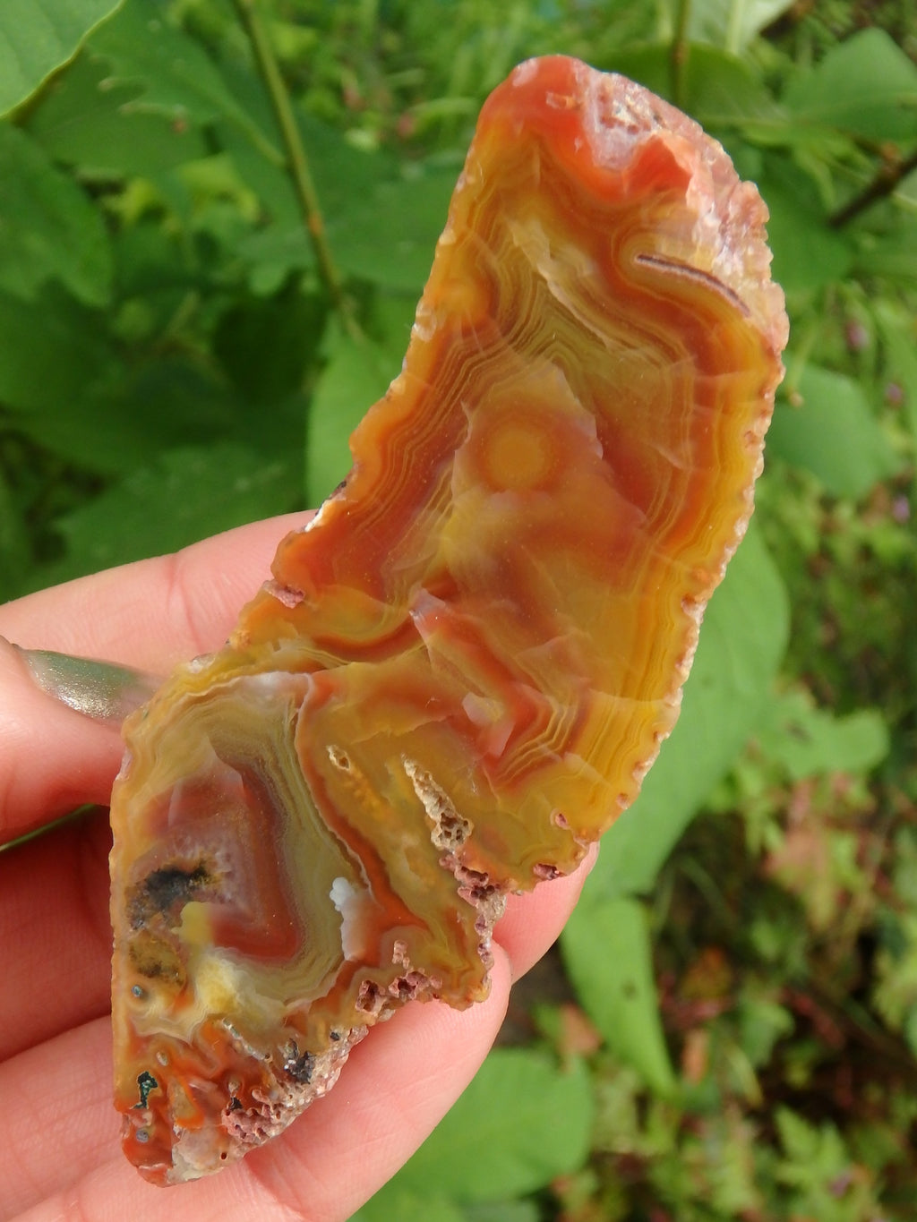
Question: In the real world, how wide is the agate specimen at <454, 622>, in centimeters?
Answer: 4.0 centimeters.

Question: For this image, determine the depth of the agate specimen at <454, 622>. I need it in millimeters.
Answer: 134 millimeters.

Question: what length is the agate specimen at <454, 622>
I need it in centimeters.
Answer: 11.3 centimeters.

